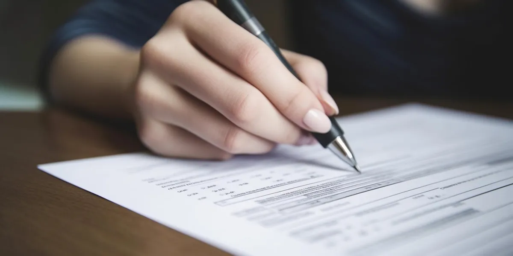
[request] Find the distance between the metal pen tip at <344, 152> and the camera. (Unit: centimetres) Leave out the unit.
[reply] 31.5
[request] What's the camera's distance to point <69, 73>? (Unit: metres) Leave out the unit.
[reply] 0.454
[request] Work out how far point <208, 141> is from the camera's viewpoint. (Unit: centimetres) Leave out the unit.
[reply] 32.8
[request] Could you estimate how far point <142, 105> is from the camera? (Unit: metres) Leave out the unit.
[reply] 0.334
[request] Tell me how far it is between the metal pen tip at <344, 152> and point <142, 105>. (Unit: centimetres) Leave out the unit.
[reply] 9.8
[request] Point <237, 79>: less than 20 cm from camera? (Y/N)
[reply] N
